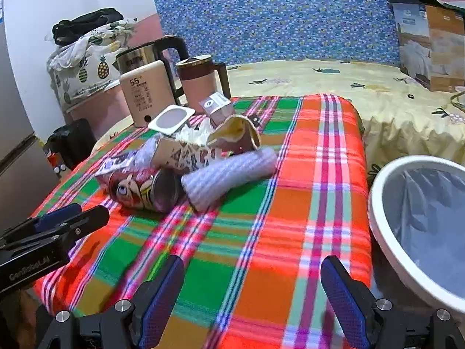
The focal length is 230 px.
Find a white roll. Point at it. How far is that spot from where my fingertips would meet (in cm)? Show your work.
Where the fingertips would meet: at (251, 264), depth: about 12.9 cm
White roll: at (206, 184), depth: about 23.2 cm
Ahead = object depth - fingertip depth = 23.2 - 12.9 = 10.3 cm
Right of the fingertips: about -4.6 cm
Down from the fingertips: about -5.5 cm
Distance = sqrt(ahead^2 + right^2 + down^2) = sqrt(10.3^2 + (-4.6)^2 + (-5.5)^2) = 12.5 cm
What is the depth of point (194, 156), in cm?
24.3
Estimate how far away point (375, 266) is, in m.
0.20
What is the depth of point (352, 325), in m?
0.07
